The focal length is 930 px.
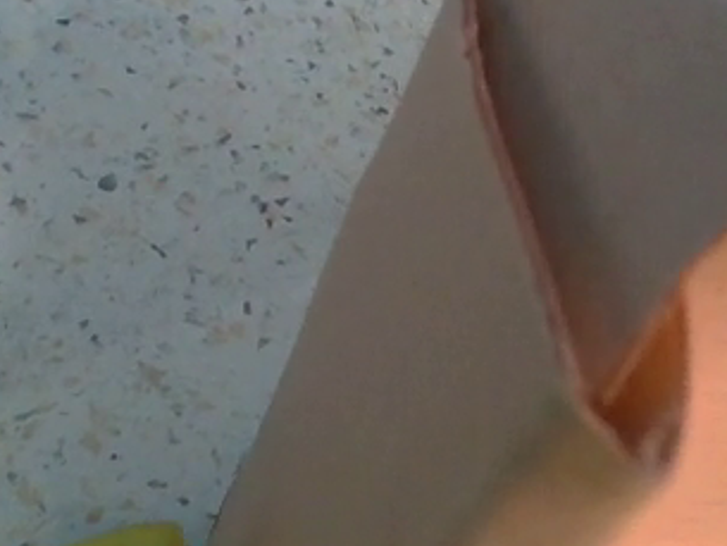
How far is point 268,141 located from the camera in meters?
0.17

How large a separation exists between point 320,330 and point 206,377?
64mm

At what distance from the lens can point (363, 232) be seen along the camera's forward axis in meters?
0.08

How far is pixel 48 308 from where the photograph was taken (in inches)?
5.50

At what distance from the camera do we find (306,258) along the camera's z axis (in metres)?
0.16

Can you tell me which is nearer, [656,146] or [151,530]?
[656,146]

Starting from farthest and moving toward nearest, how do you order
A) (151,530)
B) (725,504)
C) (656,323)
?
(725,504)
(151,530)
(656,323)

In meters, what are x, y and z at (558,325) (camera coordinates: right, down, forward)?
(0.010, 0.003, 0.050)

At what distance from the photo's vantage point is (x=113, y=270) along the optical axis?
0.15m

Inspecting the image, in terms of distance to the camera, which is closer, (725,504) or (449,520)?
(449,520)

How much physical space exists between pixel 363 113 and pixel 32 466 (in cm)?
9.4

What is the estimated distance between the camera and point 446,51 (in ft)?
0.24

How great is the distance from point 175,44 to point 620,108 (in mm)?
133

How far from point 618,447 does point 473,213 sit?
0.79 inches

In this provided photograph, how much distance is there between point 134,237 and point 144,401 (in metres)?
0.03

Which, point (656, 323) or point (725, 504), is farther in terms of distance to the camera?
point (725, 504)

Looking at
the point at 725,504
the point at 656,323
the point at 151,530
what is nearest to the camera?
the point at 656,323

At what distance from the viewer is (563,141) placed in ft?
0.19

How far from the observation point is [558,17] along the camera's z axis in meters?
0.06

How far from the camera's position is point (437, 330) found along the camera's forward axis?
6.1cm

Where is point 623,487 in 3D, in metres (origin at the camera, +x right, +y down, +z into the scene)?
(0.012, 0.010, 0.047)

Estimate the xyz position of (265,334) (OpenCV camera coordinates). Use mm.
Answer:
(-16, 10, 154)

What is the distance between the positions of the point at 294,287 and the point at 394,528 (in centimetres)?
10.3
